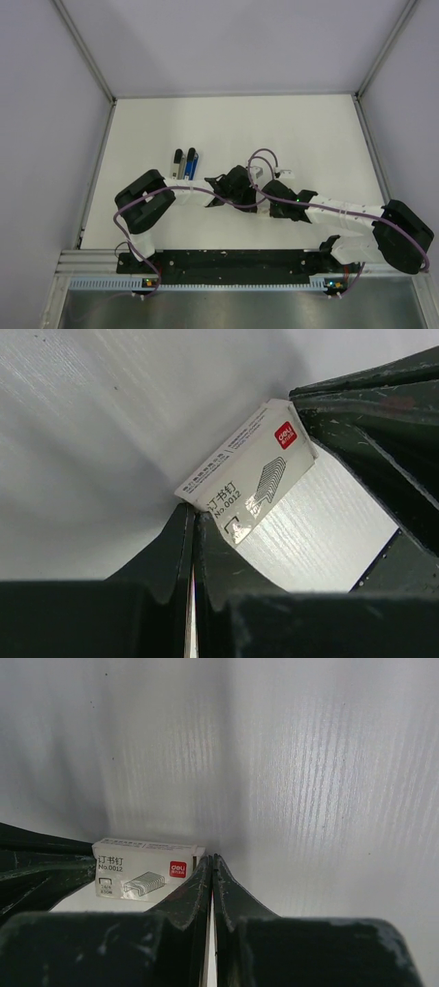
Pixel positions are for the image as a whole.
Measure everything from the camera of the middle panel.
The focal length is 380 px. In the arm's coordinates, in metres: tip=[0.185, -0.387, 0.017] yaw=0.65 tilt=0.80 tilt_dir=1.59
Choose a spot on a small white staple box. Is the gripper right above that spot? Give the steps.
Small white staple box: at (249, 482)
Spot straight below the gripper: (187, 514)
Offset right in the picture ≈ 0.016 m
Offset up in the picture ≈ 0.015 m
Picture right, in the arm's axes = (cos(yaw), sin(yaw)) = (cos(0.65), sin(0.65)) = (0.796, 0.605)
Picture up, in the arm's axes = (-sin(yaw), cos(yaw)) = (-0.605, 0.796)
Move = offset right × picture right + offset up × picture up = 0.016 × (0.796, 0.605) + 0.015 × (-0.605, 0.796) = (0.004, 0.022) m
New position = tip + move = (0.185, -0.387) + (0.004, 0.022) = (0.189, -0.365) m
Length of the move = √(0.004² + 0.022²) = 0.022 m
Lined up (within 0.02 m)? 0.022 ≥ 0.02, so no
